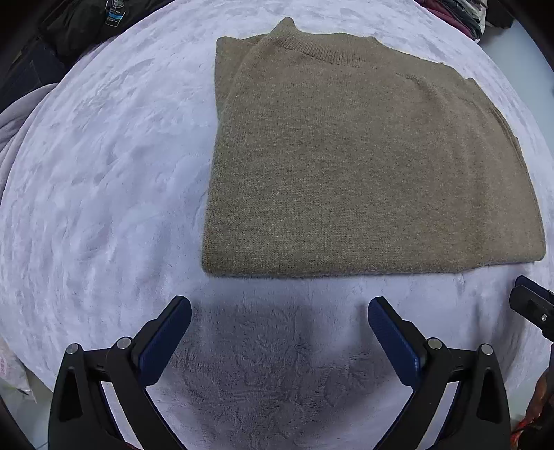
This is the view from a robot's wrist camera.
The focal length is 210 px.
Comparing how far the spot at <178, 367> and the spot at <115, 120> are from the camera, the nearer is the spot at <178, 367>.
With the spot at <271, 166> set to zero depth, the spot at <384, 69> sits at 2.1 cm.
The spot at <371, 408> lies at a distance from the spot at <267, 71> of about 29.8 cm.
